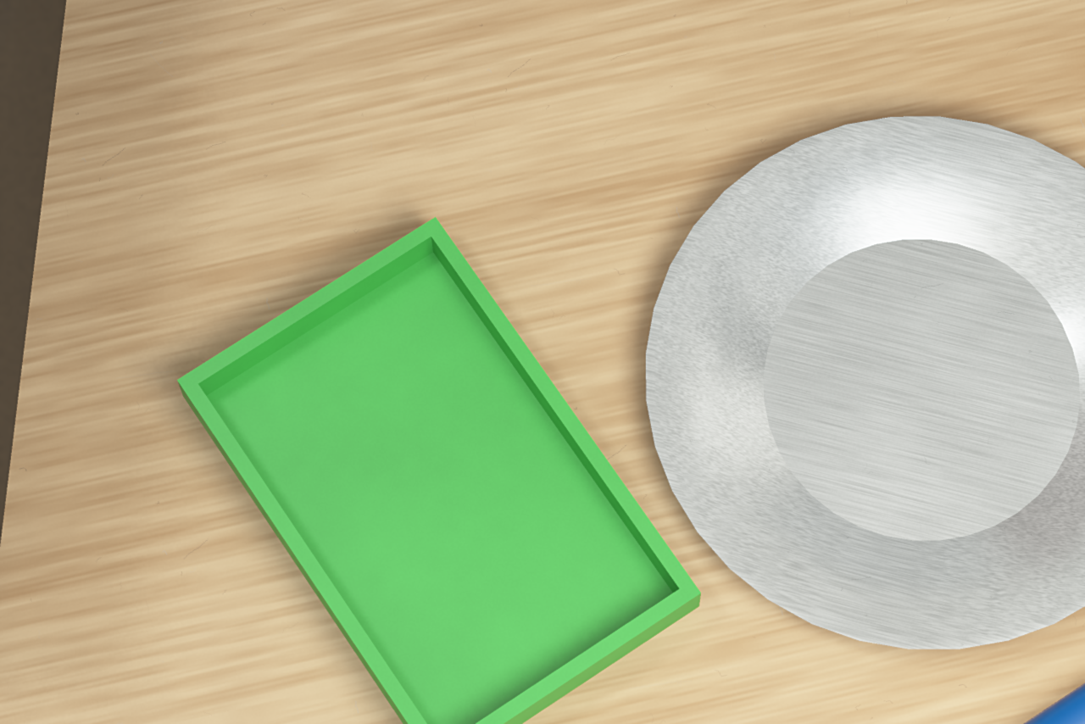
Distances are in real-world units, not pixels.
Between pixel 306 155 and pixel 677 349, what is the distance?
0.546 ft

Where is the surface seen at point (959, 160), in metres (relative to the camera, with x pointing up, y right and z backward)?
(0.077, 0.159, -1.355)

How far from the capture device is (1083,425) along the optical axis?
1332mm

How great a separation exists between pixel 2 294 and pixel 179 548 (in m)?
0.116

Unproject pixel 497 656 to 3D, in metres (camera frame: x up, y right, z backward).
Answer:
(-0.109, -0.017, -1.309)

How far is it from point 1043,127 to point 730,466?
7.38 inches

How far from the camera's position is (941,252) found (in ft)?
4.443

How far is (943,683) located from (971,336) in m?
0.135

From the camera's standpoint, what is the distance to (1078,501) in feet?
4.325

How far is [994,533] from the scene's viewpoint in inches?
51.93

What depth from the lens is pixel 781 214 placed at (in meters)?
1.350

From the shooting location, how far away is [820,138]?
4.442 ft

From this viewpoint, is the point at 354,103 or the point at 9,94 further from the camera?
the point at 354,103

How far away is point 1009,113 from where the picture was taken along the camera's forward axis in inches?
54.16

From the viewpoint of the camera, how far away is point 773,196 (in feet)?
4.430

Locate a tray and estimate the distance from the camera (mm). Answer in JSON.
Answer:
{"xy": [439, 490], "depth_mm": 1328}

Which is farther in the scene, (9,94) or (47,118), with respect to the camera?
(47,118)
